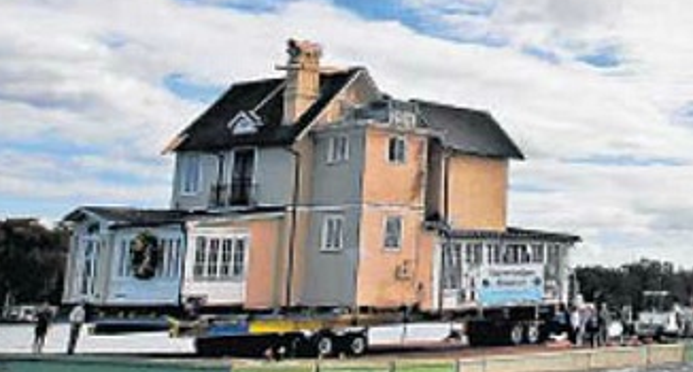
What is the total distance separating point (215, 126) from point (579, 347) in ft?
53.5

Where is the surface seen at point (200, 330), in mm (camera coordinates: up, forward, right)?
(-4348, 35986, -4365)

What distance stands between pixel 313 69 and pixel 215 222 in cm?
742

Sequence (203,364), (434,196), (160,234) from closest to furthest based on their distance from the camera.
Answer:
(203,364), (160,234), (434,196)

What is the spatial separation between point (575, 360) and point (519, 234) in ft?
18.4

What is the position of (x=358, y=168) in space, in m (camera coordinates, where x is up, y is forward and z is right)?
(0.58, 40.31, 0.40)

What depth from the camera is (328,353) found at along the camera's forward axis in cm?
3778

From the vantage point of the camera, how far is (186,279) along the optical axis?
3738 cm

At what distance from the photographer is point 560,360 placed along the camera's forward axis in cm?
4231

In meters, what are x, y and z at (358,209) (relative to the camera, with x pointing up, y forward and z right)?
(-0.79, 40.16, 0.40)

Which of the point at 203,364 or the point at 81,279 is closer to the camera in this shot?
the point at 203,364

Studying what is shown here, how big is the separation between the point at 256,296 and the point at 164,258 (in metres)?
3.81

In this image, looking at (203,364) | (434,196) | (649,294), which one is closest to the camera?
(203,364)

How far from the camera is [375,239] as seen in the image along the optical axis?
40482 millimetres

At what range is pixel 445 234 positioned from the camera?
43.2 meters

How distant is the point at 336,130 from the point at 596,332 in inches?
570

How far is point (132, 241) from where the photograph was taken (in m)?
38.7

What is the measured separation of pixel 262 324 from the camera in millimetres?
36359

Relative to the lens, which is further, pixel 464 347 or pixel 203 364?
pixel 464 347

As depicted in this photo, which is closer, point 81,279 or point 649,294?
point 81,279

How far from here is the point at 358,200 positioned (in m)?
40.2

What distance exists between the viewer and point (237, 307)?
39.2 metres

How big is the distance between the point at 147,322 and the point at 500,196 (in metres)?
16.4
